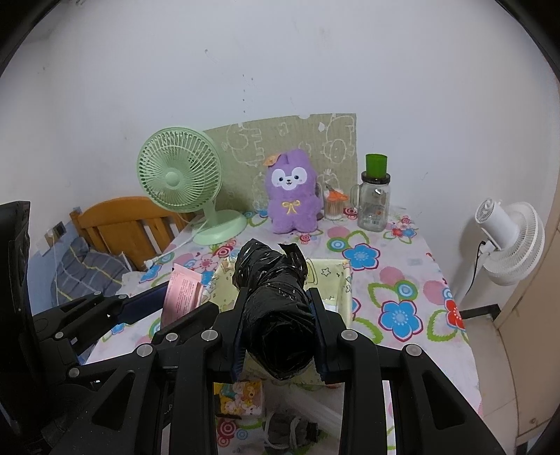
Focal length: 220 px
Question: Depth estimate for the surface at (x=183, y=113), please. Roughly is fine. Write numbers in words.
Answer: fifty-four centimetres

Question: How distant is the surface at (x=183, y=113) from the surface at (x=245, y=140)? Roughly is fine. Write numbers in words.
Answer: twenty-three centimetres

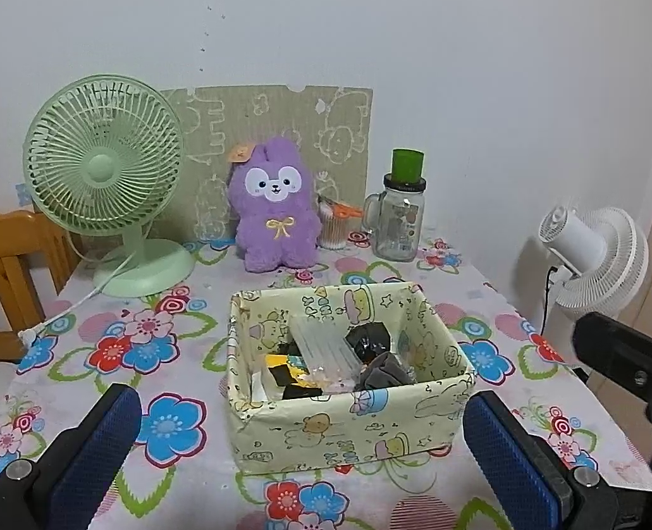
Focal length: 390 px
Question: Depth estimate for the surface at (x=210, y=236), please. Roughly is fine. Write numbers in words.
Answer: seventy-two centimetres

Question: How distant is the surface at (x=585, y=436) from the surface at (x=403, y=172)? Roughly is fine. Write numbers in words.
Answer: forty-seven centimetres

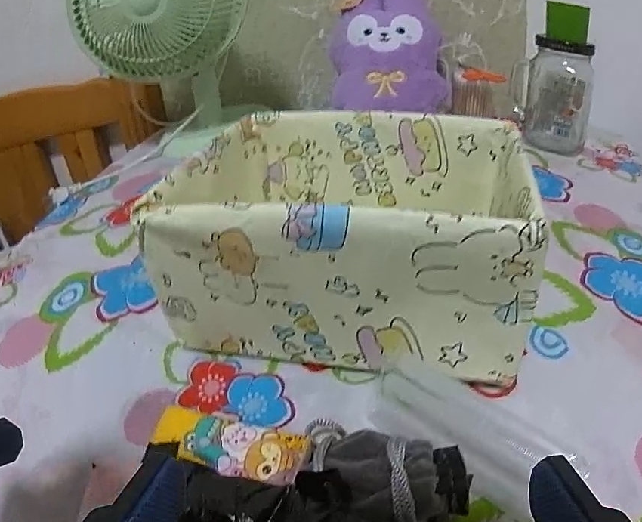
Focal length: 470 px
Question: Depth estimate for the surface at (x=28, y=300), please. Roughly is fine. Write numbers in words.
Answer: thirty-five centimetres

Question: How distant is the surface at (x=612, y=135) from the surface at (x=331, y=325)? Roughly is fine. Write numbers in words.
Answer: fifty-eight centimetres

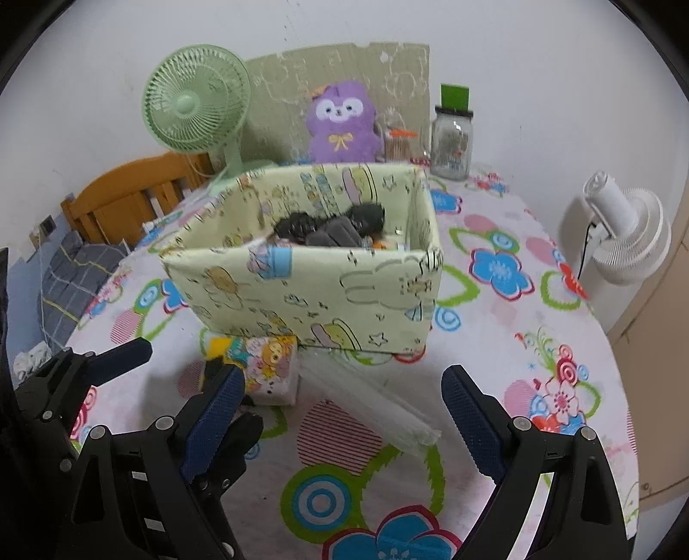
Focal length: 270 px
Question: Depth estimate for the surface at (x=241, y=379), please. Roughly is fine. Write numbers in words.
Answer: eleven centimetres

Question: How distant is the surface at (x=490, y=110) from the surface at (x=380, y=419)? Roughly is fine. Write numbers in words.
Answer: sixty-four centimetres

